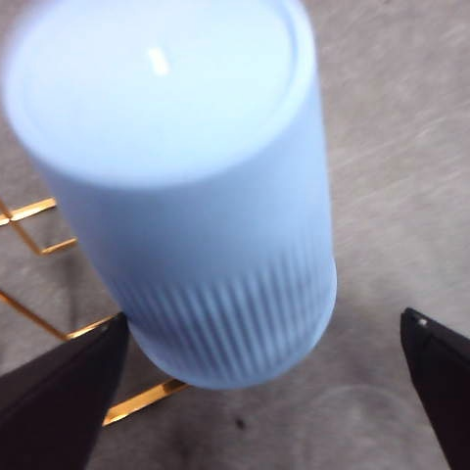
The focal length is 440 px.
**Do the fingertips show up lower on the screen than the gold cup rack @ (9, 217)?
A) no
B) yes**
B)

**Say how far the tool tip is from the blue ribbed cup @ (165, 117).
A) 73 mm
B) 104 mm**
A)

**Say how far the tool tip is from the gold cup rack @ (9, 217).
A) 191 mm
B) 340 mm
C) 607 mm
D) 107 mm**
A)

